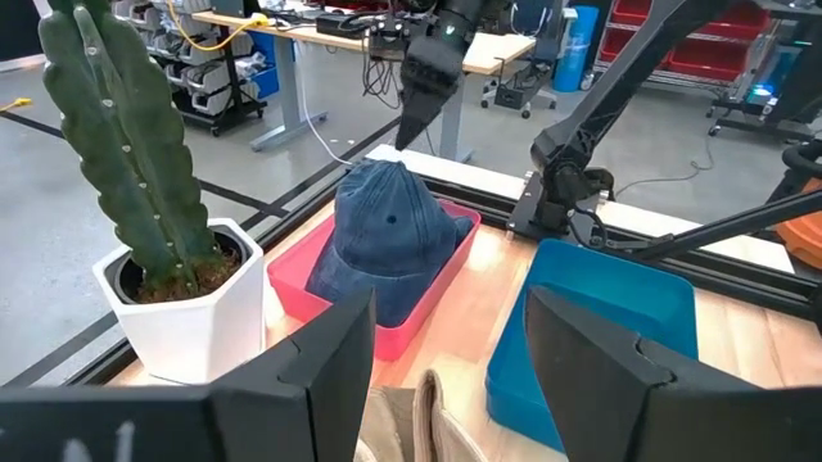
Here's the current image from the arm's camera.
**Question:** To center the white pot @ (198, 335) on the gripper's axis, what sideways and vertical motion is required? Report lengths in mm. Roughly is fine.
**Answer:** left: 204 mm; down: 156 mm

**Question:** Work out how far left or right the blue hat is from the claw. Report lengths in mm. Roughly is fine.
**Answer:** left: 34 mm

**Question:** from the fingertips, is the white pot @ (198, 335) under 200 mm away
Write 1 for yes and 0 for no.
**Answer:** 0

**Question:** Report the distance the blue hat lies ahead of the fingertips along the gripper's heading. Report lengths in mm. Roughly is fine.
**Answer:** 348 mm

